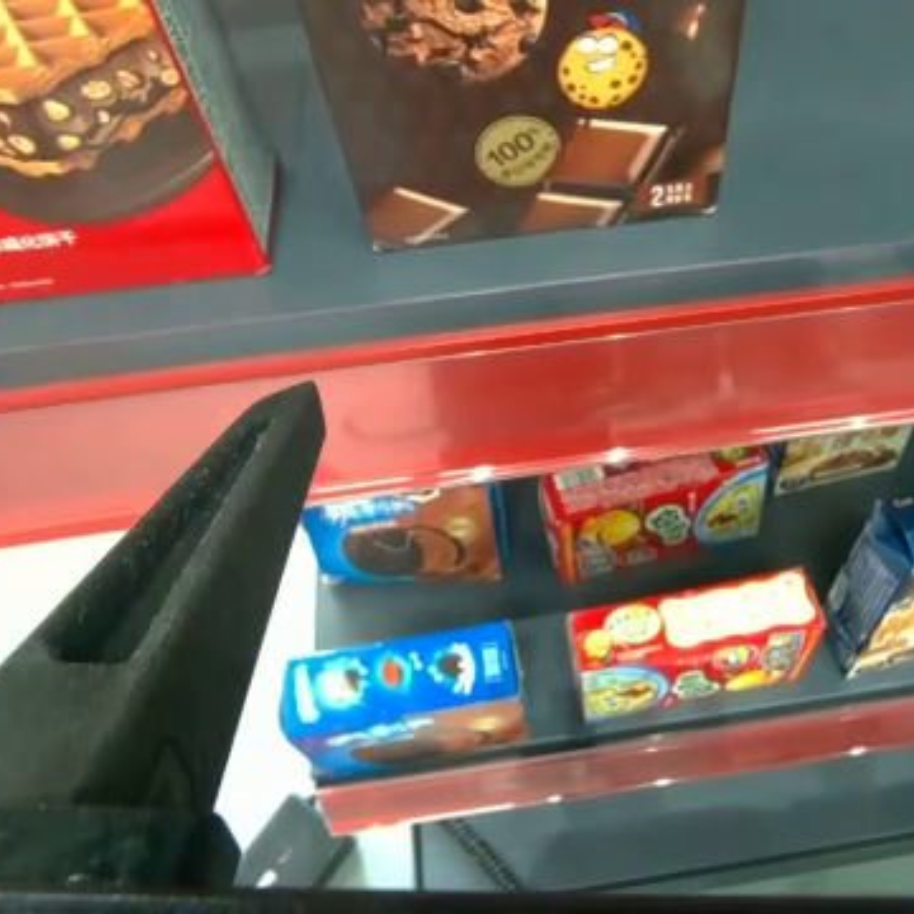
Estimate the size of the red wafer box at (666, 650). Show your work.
Real size ≈ 14.6 cm
Endpoints: (577, 668), (824, 619)
Apparent size = √((824 − 577)² + (668 − 619)²) = 252 px
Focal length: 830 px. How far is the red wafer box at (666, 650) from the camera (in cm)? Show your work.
Depth = focal length × real size / apparent size = 830 × 14.6 / 252 = 48.1 cm
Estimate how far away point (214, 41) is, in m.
0.175
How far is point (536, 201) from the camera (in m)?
0.187
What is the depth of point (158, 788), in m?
0.077
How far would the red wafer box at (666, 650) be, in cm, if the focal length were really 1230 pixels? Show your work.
Depth = focal length × real size / apparent size = 1230 × 14.6 / 252 = 71.3 cm
